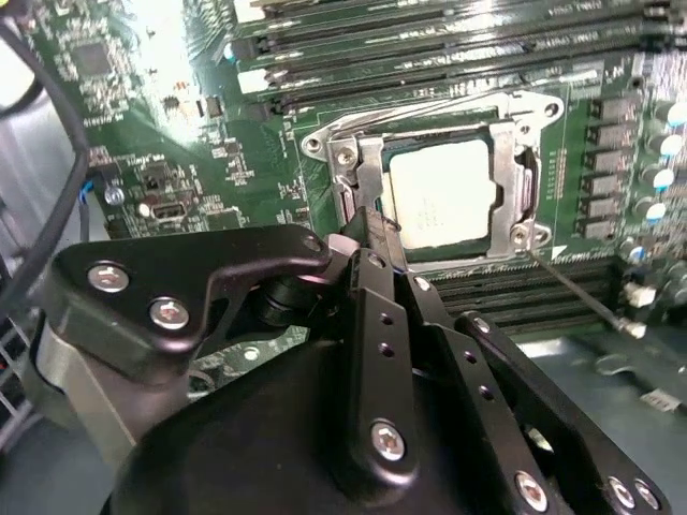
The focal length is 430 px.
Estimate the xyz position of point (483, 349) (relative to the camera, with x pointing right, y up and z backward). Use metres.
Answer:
(0.037, -0.024, -0.110)

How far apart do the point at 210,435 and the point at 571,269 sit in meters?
0.194

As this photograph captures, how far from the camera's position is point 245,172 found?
0.587 feet

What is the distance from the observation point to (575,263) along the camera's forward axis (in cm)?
20.2

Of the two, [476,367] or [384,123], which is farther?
[384,123]

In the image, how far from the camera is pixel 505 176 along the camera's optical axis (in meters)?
0.168

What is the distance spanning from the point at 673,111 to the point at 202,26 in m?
0.179

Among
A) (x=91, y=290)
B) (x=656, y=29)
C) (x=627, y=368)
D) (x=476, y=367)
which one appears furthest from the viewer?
(x=627, y=368)

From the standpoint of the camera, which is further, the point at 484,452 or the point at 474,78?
the point at 474,78

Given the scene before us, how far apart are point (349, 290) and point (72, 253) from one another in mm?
58

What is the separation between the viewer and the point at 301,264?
0.103 metres

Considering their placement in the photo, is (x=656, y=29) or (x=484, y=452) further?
(x=656, y=29)

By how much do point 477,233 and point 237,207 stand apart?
0.345 feet

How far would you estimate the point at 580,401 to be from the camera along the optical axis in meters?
0.196

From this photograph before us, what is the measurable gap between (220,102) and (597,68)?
0.145m

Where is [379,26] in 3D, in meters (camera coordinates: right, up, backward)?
(0.013, 0.082, -0.150)

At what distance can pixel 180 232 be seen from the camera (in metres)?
0.192

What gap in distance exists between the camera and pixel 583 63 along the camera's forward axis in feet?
0.521

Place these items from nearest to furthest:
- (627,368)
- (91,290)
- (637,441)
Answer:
(91,290), (637,441), (627,368)

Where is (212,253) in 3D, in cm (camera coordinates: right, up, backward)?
(-2.7, 0.0, -8.9)

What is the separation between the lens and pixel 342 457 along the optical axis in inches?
2.39

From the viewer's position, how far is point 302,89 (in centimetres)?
16.0

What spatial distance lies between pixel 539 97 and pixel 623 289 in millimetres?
99
